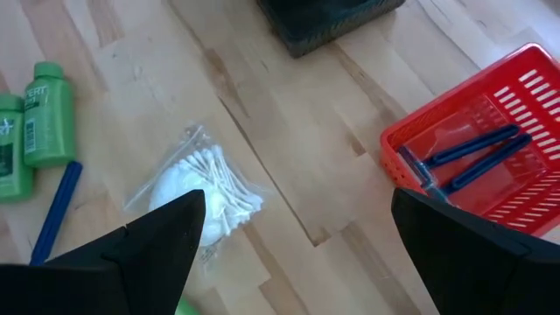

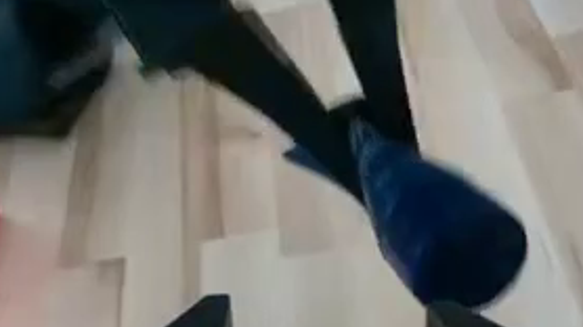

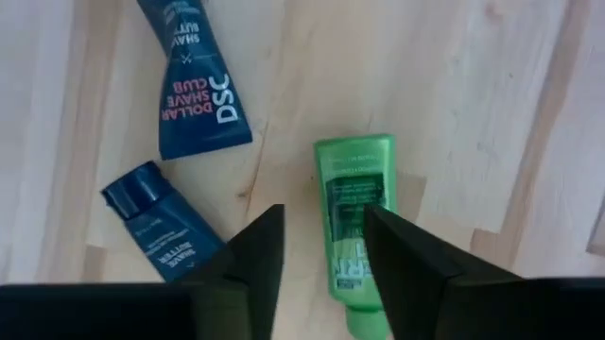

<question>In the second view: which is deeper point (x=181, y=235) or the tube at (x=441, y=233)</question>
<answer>point (x=181, y=235)</answer>
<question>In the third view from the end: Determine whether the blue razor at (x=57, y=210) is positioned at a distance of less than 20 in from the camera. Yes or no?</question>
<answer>Yes</answer>
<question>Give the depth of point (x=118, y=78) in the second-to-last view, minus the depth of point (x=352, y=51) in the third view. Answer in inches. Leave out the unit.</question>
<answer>12.8</answer>
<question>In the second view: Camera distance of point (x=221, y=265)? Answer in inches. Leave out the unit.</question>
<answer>14.1</answer>
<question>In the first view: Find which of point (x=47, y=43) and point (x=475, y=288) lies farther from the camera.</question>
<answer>point (x=47, y=43)</answer>
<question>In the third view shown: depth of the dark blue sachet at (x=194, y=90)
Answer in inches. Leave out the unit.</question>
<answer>5.8</answer>
